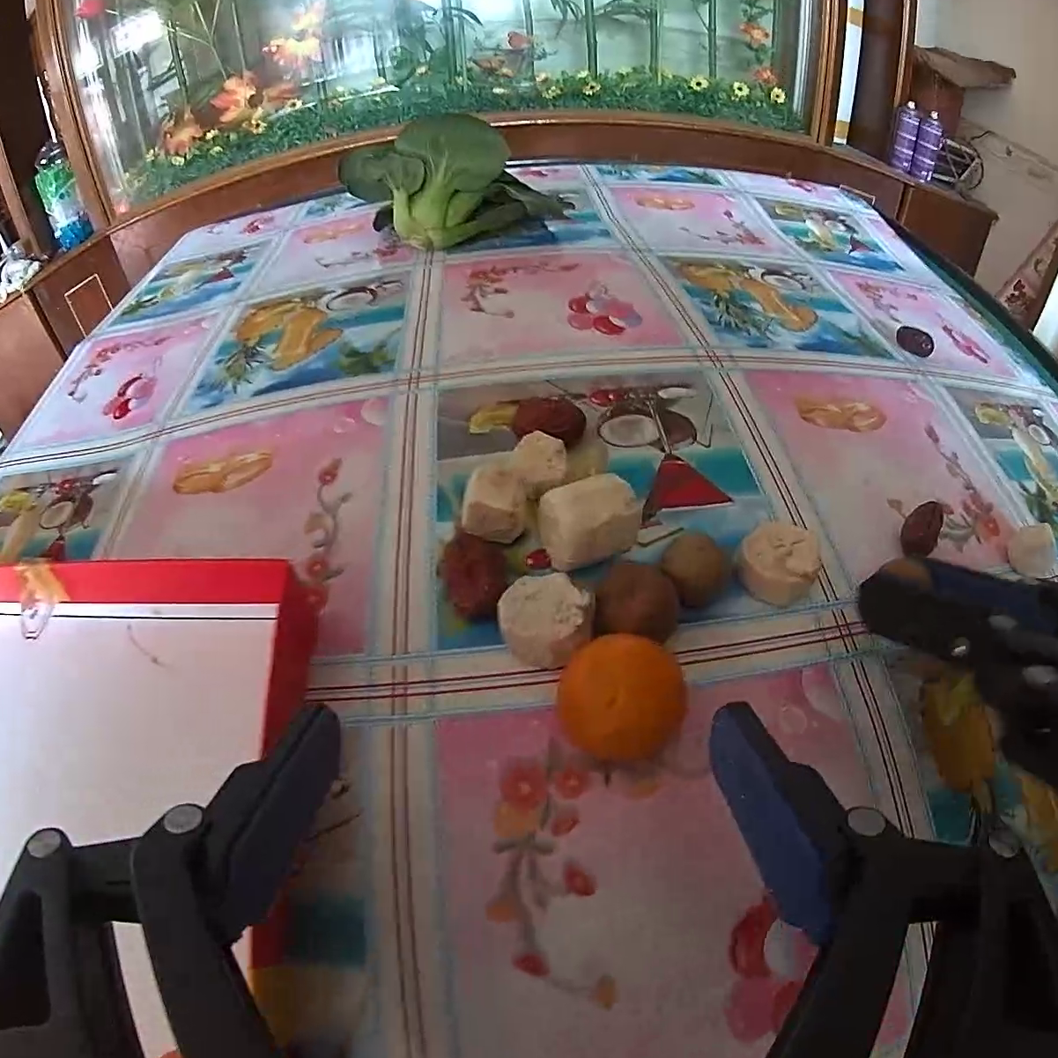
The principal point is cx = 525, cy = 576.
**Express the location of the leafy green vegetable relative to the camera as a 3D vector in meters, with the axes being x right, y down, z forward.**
(-0.053, -0.246, 0.289)

